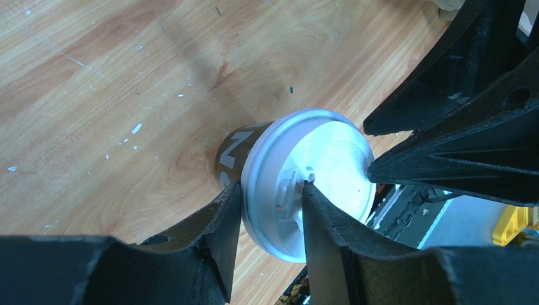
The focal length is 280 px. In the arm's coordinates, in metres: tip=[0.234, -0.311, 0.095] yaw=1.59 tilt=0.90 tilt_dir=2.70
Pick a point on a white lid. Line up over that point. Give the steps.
White lid: pixel (311, 146)
Where the gripper would land: (271, 187)
Error right in the image ≈ 0.014 m
Error up in the image ≈ 0.023 m
Image right, in the arm's axes = (cos(yaw), sin(yaw)) = (cos(1.59), sin(1.59)) = (-0.019, 1.000)
Image up, in the arm's axes = (-sin(yaw), cos(yaw)) = (-1.000, -0.019)
Move = error right · image right + error up · image up = 0.014 · (-0.019, 1.000) + 0.023 · (-1.000, -0.019) = (-0.023, 0.014) m
Goal = tip + move = (0.234, -0.311) + (-0.023, 0.014) = (0.211, -0.297) m
Length of the move = √((-0.023)² + 0.014²) = 0.027 m
Lined up before moving (within 0.02 m)? 0.027 ≥ 0.02, so no
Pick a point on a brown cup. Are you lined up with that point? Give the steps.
Brown cup: pixel (236, 145)
Where the gripper would land: (271, 187)
Error right in the image ≈ 0.003 m
Error up in the image ≈ 0.018 m
Image right, in the arm's axes = (cos(yaw), sin(yaw)) = (cos(1.59), sin(1.59)) = (-0.019, 1.000)
Image up, in the arm's axes = (-sin(yaw), cos(yaw)) = (-1.000, -0.019)
Move = error right · image right + error up · image up = 0.003 · (-0.019, 1.000) + 0.018 · (-1.000, -0.019) = (-0.018, 0.003) m
Goal = tip + move = (0.234, -0.311) + (-0.018, 0.003) = (0.216, -0.308) m
Length of the move = √((-0.018)² + 0.003²) = 0.018 m
Lined up (within 0.02 m)? 0.018 < 0.02, so yes
